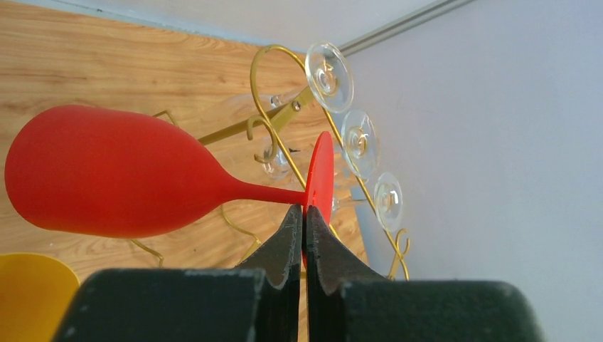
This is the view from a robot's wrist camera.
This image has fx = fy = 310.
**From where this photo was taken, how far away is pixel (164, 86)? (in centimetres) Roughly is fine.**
53 centimetres.

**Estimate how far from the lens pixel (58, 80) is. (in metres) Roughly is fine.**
0.41 metres.

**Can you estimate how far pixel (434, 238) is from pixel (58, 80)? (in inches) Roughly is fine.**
36 inches.

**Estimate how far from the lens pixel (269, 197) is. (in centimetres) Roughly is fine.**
16 centimetres.

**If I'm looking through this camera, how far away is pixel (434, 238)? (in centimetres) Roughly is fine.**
89 centimetres.

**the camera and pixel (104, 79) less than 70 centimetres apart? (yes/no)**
Yes.

